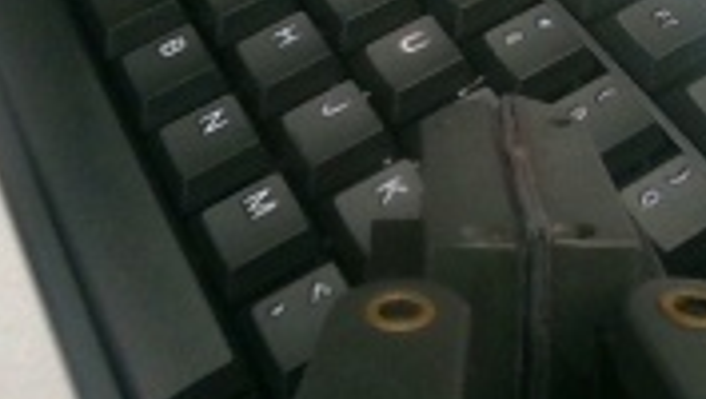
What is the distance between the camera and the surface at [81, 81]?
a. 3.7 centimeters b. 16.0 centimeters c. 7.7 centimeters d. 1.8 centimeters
b.
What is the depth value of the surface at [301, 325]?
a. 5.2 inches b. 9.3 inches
a.
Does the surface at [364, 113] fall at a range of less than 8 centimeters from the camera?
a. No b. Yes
a.
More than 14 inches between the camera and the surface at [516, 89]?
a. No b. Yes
a.
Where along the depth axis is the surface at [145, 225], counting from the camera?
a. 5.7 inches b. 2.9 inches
a.
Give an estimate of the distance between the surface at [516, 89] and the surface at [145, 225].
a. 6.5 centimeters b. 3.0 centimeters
a.
